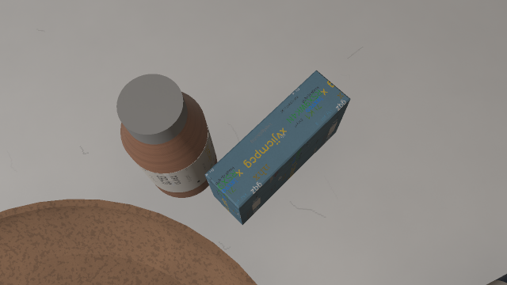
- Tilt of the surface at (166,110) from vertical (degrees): 90
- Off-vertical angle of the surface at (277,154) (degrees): 90
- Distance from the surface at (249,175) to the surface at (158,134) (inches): 2.2
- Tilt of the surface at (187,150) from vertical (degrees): 25
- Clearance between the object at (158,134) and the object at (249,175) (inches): 0.3
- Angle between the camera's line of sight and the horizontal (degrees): 70
